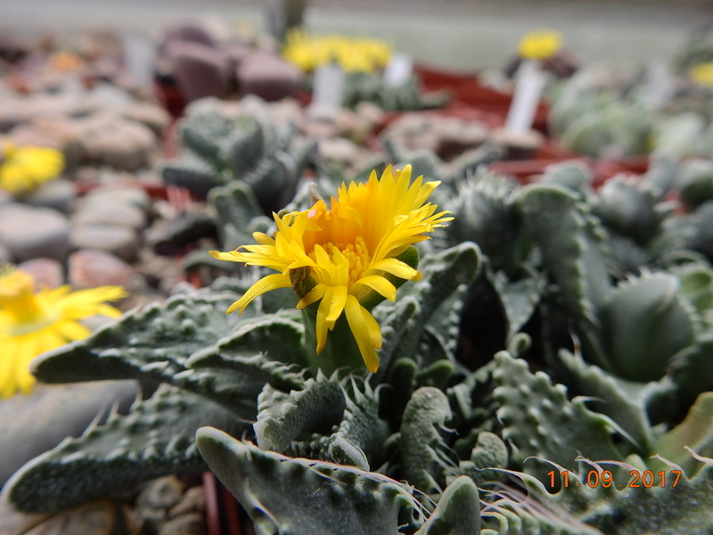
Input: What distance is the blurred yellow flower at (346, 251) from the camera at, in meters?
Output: 0.087 m, roughly.
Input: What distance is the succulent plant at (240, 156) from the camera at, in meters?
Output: 0.173 m, roughly.
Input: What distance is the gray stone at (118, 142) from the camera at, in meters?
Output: 0.251 m, roughly.
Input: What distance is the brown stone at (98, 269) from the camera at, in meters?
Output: 0.172 m, roughly.
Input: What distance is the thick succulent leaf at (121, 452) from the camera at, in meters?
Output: 0.103 m, roughly.
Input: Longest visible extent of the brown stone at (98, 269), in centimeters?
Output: Roughly 1.7 cm at its longest.
